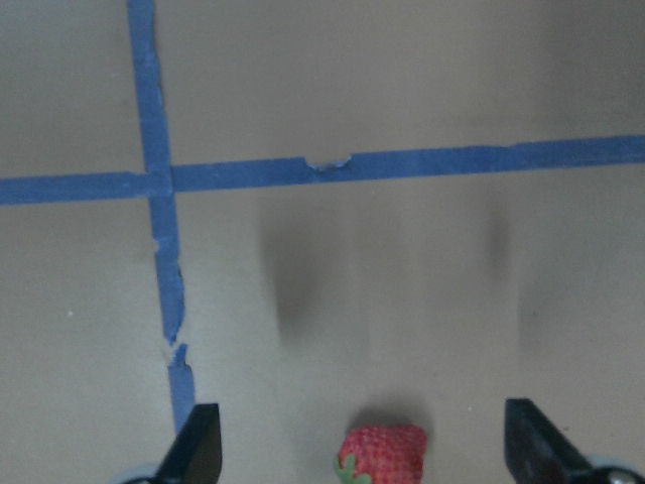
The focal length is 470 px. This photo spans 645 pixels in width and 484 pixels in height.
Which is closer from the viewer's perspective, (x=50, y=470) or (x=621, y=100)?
(x=621, y=100)

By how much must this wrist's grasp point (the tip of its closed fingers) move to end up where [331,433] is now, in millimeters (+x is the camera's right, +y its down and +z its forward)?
(-9, 19, 28)

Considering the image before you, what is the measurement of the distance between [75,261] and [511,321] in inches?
6.63

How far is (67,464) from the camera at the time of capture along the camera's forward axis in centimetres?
19.4

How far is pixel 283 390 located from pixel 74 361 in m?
0.084

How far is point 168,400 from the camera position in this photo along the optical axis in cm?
18.8

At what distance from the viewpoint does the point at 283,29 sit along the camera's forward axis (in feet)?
0.532

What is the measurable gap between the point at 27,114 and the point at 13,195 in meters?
0.031

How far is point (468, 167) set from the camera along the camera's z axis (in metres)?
0.169

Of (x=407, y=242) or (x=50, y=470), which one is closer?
(x=407, y=242)

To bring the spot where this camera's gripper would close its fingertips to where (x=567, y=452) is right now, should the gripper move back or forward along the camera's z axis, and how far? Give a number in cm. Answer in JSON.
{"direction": "back", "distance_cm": 4.7}

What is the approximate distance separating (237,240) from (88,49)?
0.280ft

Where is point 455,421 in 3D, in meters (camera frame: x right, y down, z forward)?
(0.052, 0.071, 0.186)

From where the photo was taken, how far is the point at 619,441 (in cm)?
18.6

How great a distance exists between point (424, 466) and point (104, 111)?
18.5 cm

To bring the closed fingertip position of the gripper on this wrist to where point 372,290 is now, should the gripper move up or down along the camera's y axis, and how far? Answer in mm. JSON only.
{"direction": "up", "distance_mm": 40}

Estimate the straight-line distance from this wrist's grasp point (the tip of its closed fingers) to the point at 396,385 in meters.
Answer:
0.029

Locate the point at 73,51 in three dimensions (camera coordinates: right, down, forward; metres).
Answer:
(-0.089, -0.068, 0.165)

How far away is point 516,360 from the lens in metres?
0.181

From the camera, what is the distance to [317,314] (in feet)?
0.590

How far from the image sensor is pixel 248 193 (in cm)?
17.3

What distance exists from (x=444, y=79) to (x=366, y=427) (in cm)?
13.1

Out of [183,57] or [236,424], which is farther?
[236,424]

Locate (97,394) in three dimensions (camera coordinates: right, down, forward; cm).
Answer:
(-9.1, 6.1, 18.8)

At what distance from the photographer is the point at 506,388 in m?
0.183
